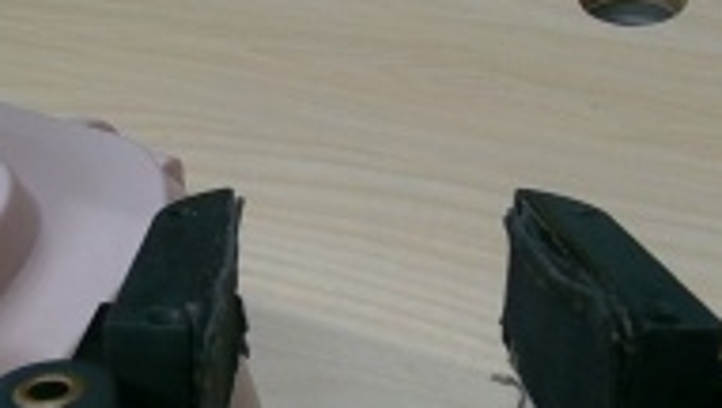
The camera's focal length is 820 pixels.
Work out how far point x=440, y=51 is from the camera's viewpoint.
0.398 m
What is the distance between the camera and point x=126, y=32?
0.447 m
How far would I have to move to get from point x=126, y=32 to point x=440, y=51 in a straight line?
0.176 m
